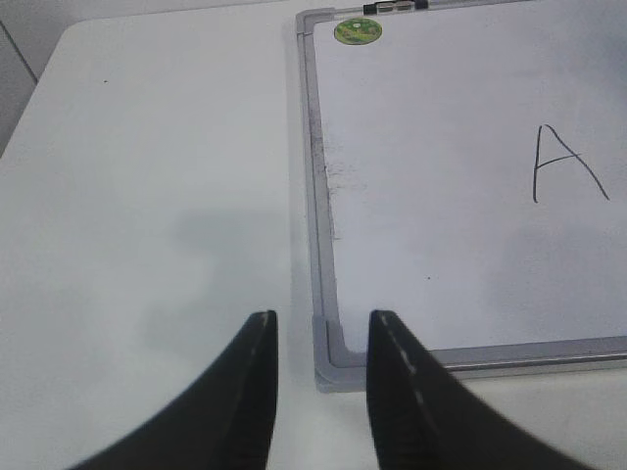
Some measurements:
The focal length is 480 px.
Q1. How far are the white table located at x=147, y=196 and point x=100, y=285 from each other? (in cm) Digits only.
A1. 9.3

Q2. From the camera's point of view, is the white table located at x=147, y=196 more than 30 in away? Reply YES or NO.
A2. NO

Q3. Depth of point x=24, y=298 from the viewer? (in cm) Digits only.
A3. 38.3

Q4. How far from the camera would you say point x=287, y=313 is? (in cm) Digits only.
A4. 35.7

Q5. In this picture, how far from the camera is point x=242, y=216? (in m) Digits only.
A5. 0.418

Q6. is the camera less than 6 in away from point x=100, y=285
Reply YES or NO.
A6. NO

